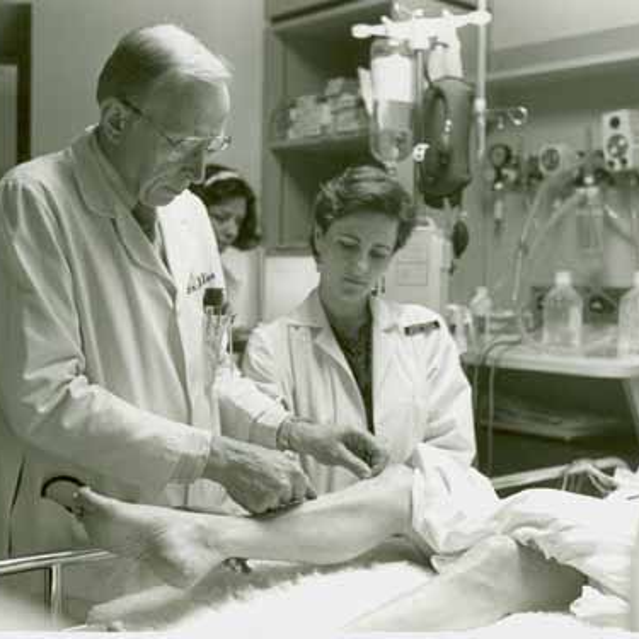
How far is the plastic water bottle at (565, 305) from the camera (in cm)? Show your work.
Opposite edges: (562, 269), (562, 348)
Real span ≈ 20.1 cm
Span in the image = 348 - 269 = 79 px
Focal length ≈ 850 px
Distance from the camera = focal length × real span / span in the image = 850 × 20.1 / 79 = 216.3 cm
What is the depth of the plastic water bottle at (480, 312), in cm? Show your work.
Opposite edges: (477, 286), (486, 336)
Real span ≈ 13.1 cm
Span in the image = √((486 - 477)² + (336 - 286)²) = 51 px
Distance from the camera = focal length × real span / span in the image = 850 × 13.1 / 51 = 218.3 cm
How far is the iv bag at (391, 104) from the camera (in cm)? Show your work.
Opposite edges: (391, 40), (391, 169)
Real span ≈ 29.5 cm
Span in the image = 169 - 40 = 129 px
Distance from the camera = focal length × real span / span in the image = 850 × 29.5 / 129 = 194.4 cm
